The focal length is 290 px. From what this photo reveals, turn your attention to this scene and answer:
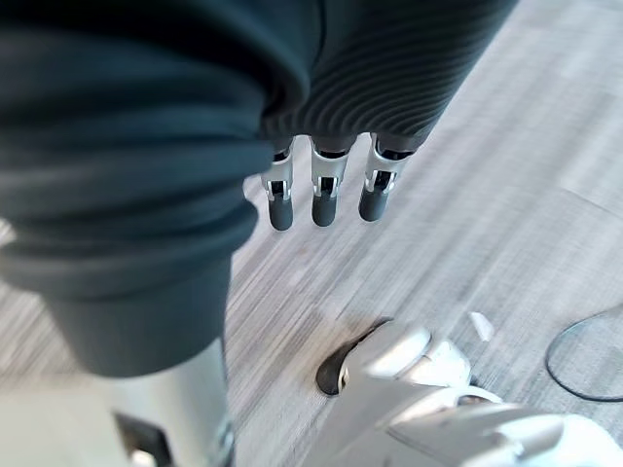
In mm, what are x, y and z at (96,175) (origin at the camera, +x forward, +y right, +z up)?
(43, -30, 10)

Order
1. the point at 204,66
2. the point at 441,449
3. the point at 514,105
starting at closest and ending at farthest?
1. the point at 204,66
2. the point at 441,449
3. the point at 514,105

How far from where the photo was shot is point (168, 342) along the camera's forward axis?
5.6 centimetres

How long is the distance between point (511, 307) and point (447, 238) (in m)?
0.157

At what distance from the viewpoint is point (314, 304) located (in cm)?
58.6

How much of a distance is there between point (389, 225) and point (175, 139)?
57.8 centimetres

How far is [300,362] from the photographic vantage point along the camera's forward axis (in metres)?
0.562

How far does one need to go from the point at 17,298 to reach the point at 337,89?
101.4cm

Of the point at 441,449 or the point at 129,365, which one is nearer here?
the point at 129,365

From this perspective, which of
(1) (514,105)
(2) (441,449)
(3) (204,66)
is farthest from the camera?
(1) (514,105)

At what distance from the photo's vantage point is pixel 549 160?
0.549 meters

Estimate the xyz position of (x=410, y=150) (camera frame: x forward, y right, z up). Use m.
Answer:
(0.130, 0.047, 0.042)

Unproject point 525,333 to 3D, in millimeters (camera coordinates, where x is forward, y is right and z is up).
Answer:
(494, 371, -147)

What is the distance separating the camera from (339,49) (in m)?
0.062

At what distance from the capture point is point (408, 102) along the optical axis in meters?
0.081

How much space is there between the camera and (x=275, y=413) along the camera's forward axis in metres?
0.548

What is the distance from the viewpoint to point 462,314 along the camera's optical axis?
0.521 m

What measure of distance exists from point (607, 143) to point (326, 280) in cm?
58.0

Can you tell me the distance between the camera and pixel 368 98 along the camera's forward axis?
79 millimetres

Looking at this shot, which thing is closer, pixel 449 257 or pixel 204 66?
pixel 204 66

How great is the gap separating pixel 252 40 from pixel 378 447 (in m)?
0.260

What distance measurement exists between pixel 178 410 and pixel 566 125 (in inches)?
30.30

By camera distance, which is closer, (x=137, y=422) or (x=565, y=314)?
(x=137, y=422)
